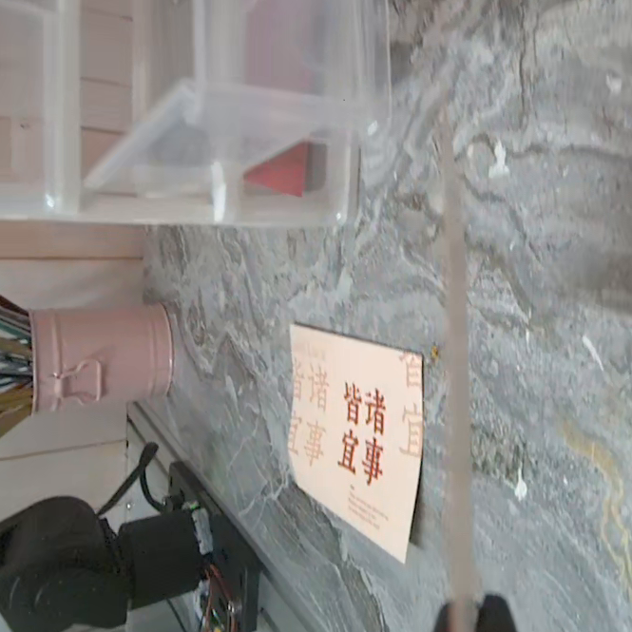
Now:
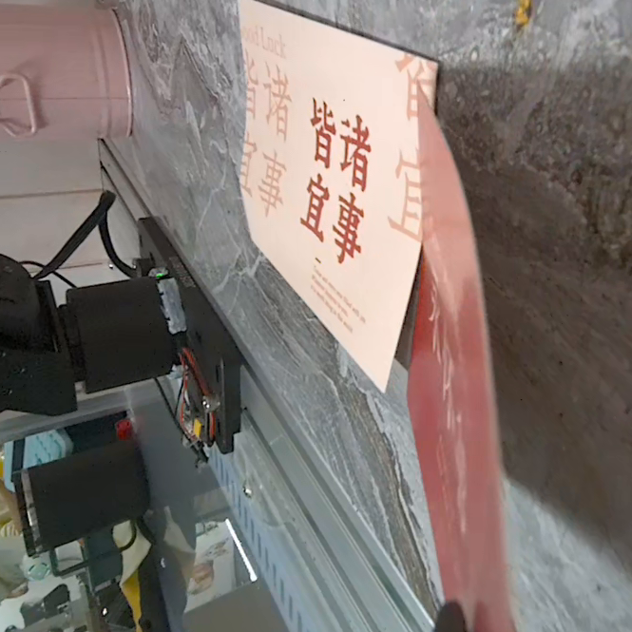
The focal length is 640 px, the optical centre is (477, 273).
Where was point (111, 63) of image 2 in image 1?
[159, 344]
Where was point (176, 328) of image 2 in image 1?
[205, 549]
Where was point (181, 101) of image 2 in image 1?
[222, 375]
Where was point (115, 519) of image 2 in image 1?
out of view
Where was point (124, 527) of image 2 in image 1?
out of view
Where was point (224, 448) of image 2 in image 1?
out of view
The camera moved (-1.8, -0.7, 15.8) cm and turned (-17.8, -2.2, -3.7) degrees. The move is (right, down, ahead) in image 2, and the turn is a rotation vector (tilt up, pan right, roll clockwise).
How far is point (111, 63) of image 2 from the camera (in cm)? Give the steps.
Match in image 1: (159, 344)
Lens distortion: small, but non-square pixels can throw off triangulation
Depth by eye ≈ 46.2 cm
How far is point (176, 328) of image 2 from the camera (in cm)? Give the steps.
Match in image 1: (205, 549)
Lens distortion: small, but non-square pixels can throw off triangulation
Depth by eye ≈ 38.8 cm
